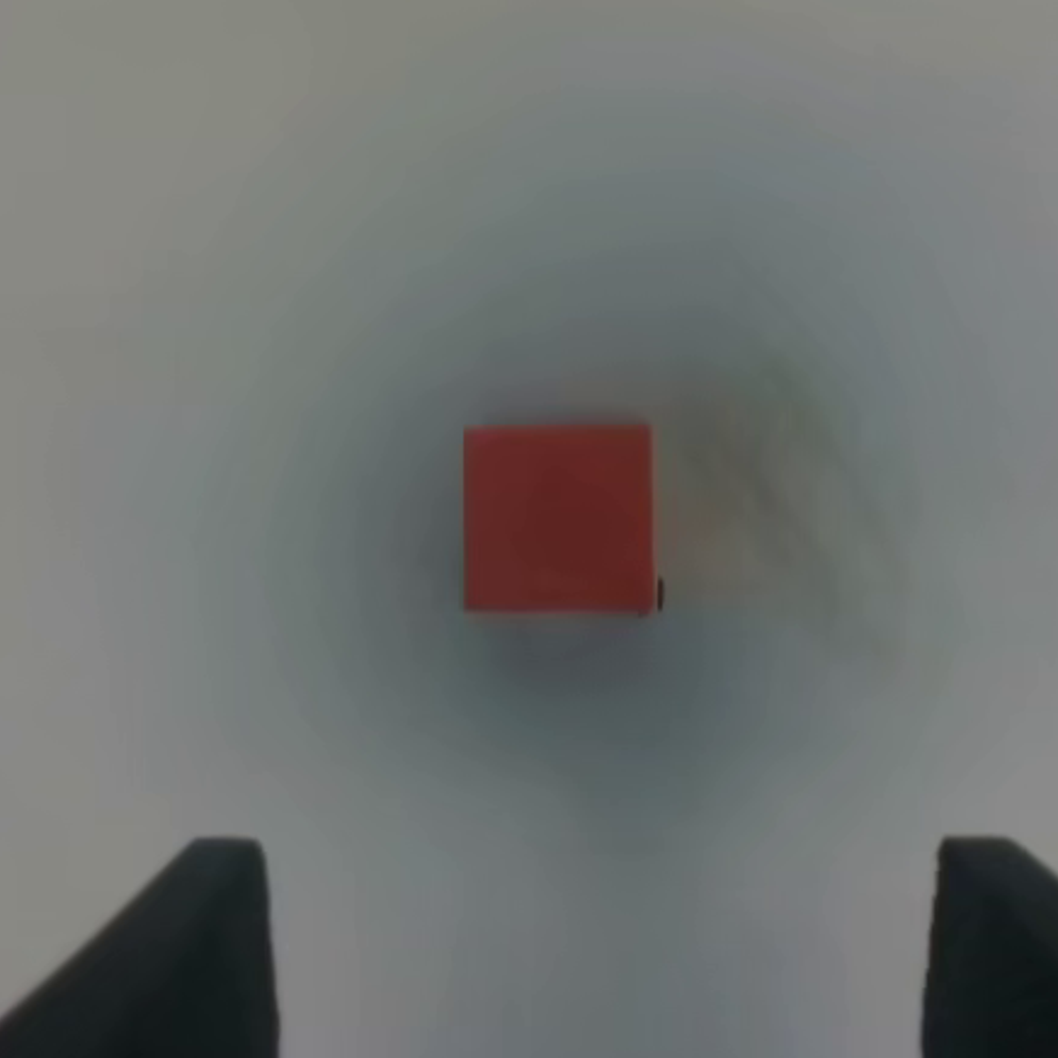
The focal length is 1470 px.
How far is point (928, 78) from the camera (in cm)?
36.0
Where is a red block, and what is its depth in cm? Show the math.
Position in the image: (556, 496)
Opposite edges: (464, 519), (651, 519)
Apparent size = 651 - 464 = 187 px
Real size ~ 4.0 cm
Distance from the camera = focal length * real size / apparent size = 1470 * 4.0 / 187 = 31.4 cm
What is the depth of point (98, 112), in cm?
37.0
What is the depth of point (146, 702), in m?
0.362
